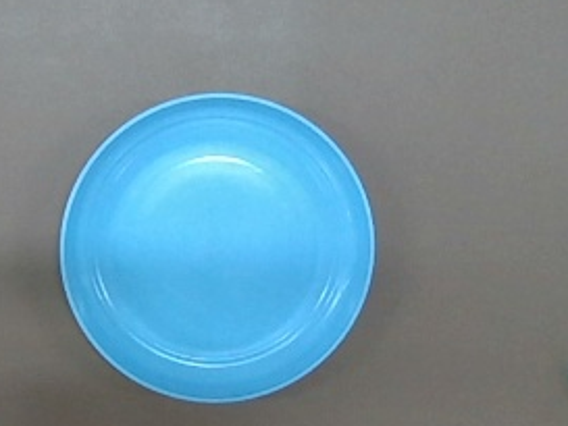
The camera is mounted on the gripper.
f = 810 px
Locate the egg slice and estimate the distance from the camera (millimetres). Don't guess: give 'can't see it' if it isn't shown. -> can't see it
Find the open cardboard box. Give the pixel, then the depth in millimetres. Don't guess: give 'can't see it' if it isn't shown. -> can't see it
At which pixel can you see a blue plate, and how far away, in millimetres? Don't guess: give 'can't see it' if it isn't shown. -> (219, 246), 524 millimeters
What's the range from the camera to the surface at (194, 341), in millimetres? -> 529 millimeters
